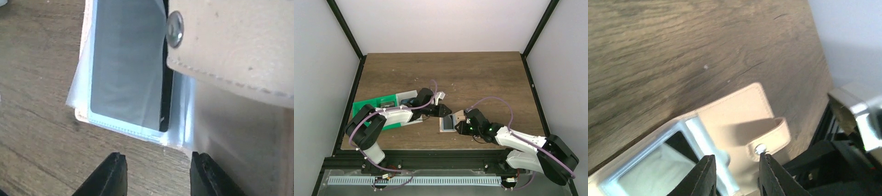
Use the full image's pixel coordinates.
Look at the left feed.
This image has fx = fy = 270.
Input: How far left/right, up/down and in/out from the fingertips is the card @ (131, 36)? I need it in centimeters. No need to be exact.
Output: 1 cm left / 3 cm up / 6 cm forward
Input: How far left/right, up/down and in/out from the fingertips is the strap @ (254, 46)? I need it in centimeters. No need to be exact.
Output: 2 cm right / 5 cm up / 2 cm back
